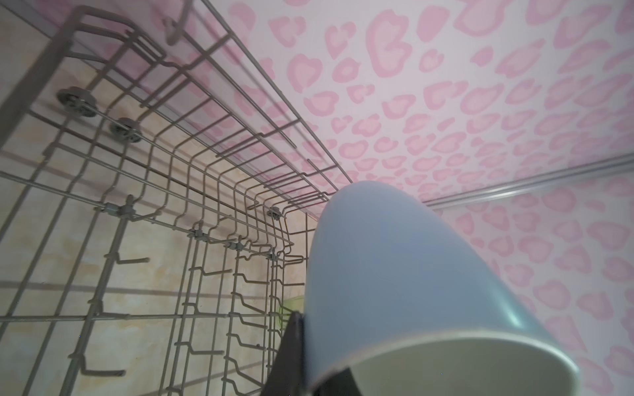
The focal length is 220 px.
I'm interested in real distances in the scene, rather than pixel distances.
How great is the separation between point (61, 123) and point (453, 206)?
0.962 metres

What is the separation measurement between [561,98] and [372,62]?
412 millimetres

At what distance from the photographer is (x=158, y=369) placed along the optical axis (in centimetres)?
29.4

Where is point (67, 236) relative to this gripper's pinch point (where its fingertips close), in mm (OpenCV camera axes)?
(-265, -12, 149)

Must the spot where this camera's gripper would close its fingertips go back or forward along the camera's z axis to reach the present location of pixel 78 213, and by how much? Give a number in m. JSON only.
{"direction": "forward", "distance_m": 0.161}

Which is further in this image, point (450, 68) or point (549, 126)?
point (549, 126)

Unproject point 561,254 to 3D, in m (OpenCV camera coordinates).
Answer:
(0.705, 0.146, 0.615)

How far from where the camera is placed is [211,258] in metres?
0.402

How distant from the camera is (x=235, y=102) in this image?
1.353 feet

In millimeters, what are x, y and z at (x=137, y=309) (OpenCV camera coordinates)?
(-223, 135, 288)

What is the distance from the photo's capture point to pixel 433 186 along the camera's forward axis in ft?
2.350

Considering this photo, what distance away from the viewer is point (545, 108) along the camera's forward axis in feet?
1.524

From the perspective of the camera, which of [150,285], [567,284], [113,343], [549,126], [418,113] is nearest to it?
[113,343]

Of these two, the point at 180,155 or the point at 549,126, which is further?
the point at 549,126

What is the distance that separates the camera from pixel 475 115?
474 mm

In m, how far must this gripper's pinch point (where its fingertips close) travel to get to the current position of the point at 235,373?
0.406

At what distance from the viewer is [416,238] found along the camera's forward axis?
3.06 inches

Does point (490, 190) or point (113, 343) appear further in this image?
point (490, 190)

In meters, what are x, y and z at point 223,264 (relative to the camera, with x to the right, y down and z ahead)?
(-0.161, 0.117, 0.416)

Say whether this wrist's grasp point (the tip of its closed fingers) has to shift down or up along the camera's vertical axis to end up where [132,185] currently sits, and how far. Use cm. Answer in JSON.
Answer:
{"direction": "up", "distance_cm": 6.7}

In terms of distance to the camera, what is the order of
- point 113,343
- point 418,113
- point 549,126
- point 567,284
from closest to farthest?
point 113,343, point 418,113, point 549,126, point 567,284

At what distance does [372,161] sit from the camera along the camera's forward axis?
593 millimetres

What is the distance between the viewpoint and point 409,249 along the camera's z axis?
0.073 metres

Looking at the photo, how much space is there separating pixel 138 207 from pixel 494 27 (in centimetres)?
57.6

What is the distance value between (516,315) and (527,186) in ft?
2.884

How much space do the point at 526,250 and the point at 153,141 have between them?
96.3 cm

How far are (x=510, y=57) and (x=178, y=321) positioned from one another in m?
0.664
